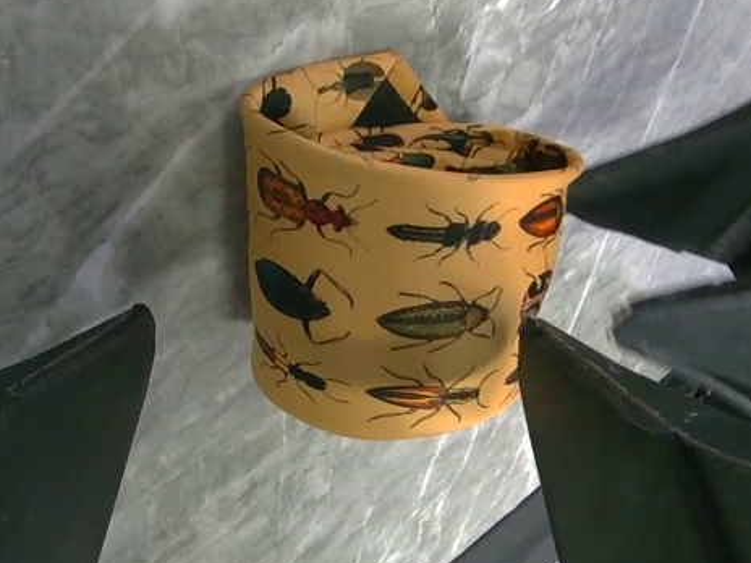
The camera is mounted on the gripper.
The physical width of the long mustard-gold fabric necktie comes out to 7.6 cm.
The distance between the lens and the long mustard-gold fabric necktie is 13.1 cm.
